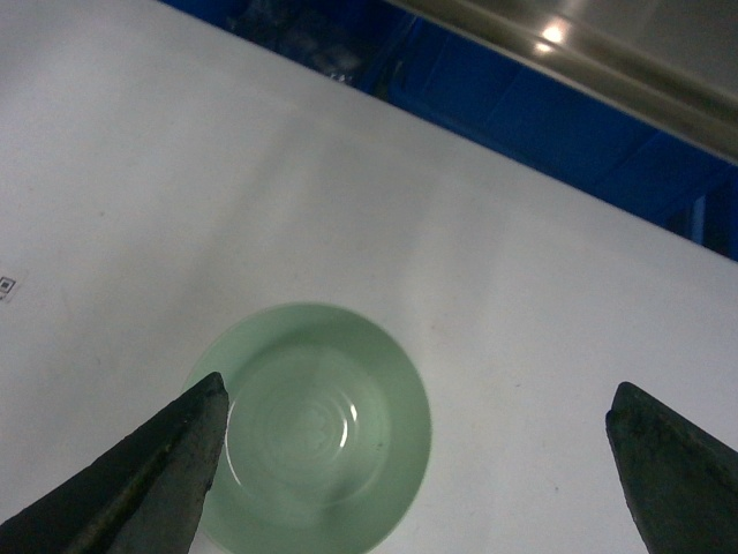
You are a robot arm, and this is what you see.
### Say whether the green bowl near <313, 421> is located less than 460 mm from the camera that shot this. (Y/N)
Y

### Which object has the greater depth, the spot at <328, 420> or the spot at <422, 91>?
the spot at <422, 91>

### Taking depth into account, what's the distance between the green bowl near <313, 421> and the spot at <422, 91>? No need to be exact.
591 mm

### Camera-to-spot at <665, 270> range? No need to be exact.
328 mm

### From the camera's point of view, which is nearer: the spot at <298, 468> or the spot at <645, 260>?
the spot at <298, 468>

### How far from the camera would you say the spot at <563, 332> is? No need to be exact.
295 mm

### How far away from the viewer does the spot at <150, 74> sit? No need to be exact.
308 mm

